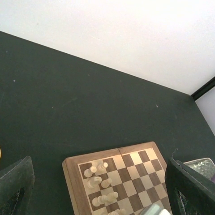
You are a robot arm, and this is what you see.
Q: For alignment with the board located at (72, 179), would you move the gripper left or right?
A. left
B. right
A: A.
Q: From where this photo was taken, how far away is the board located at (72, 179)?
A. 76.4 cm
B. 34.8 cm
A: B.
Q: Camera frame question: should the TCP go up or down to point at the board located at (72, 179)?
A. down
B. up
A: A.
